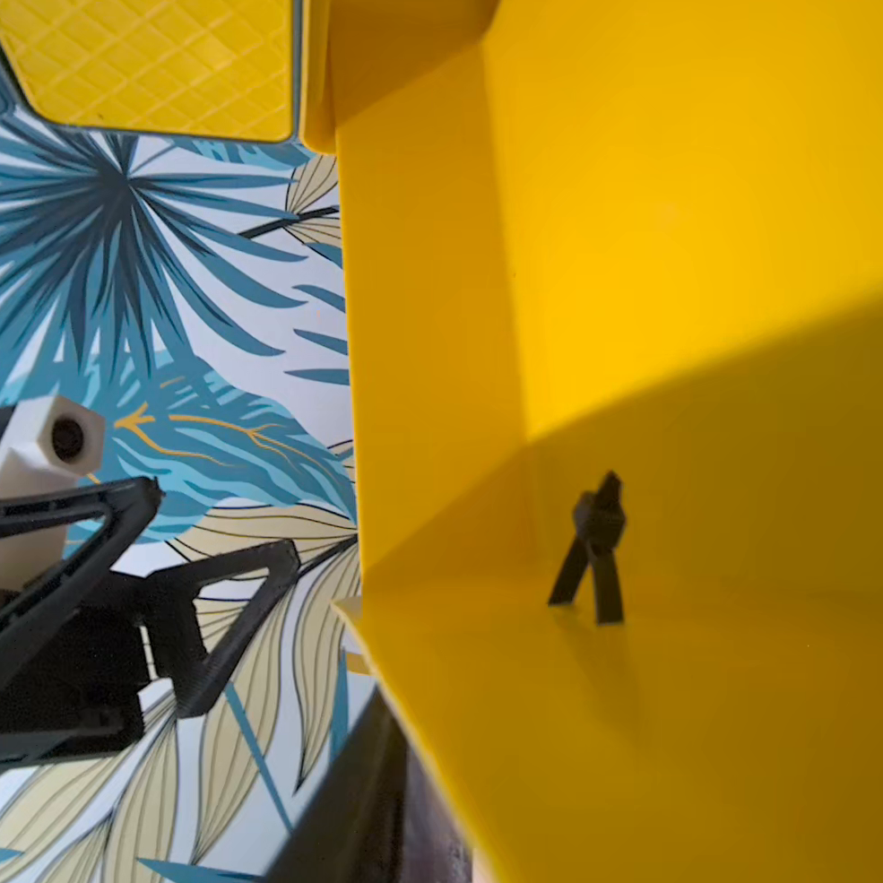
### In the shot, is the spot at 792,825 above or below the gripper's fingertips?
Below

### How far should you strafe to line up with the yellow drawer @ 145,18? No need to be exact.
Left: 0.09 m

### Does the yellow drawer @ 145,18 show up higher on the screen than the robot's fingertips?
Yes

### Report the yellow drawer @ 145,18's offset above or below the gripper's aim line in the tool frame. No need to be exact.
Up: 0.09 m

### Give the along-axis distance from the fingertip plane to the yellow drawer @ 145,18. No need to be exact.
0.10 m

